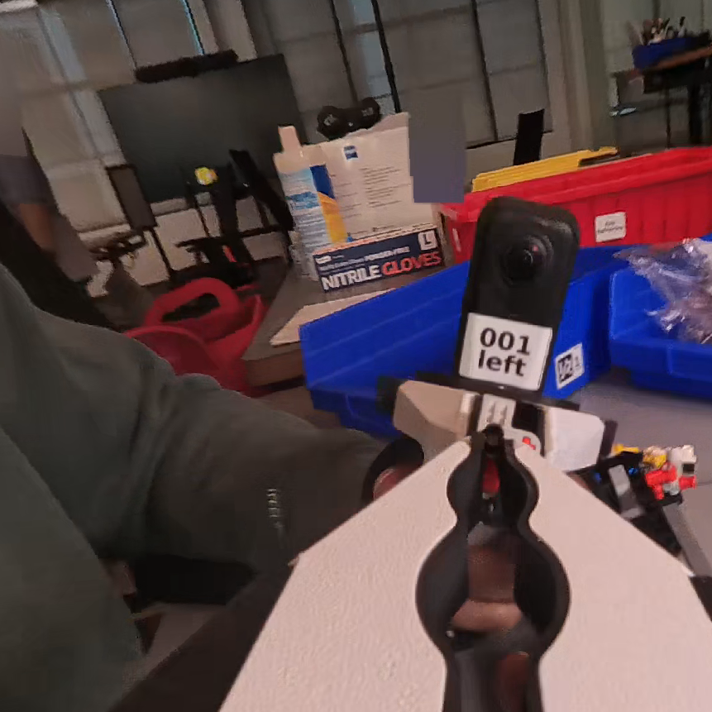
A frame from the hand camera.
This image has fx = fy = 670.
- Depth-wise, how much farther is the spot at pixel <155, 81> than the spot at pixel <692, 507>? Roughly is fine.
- roughly 217 in
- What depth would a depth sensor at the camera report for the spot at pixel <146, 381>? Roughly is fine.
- roughly 18 in
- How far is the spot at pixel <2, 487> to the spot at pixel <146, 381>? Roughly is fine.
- roughly 6 in
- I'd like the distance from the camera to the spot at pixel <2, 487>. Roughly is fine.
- roughly 13 in
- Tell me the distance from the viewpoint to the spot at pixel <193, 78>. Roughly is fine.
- roughly 229 in
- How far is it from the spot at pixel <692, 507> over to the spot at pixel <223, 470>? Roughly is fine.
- roughly 11 in
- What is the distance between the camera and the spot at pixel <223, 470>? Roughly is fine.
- roughly 17 in
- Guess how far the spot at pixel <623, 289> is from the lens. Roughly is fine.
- roughly 22 in
